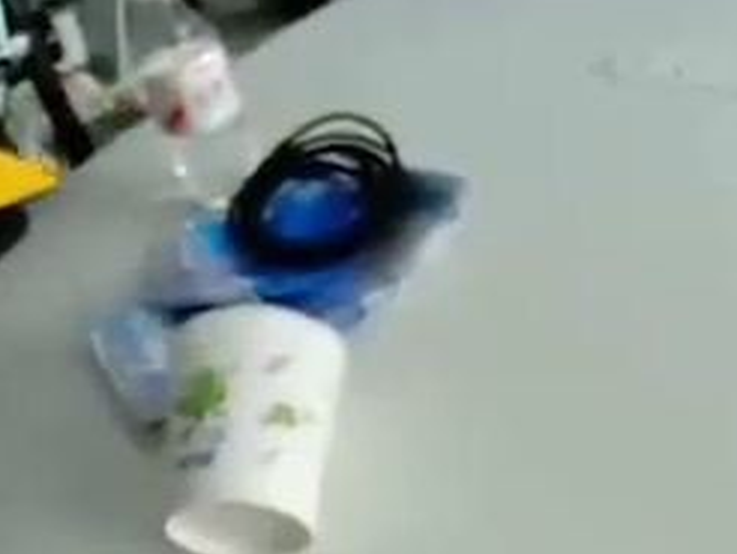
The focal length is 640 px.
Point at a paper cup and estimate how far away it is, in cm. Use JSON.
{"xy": [253, 366], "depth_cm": 23.0}
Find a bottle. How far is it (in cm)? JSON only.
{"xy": [175, 49], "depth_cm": 38.1}
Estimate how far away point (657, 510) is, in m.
0.191
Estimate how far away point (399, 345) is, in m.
0.296
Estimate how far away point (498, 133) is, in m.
0.424
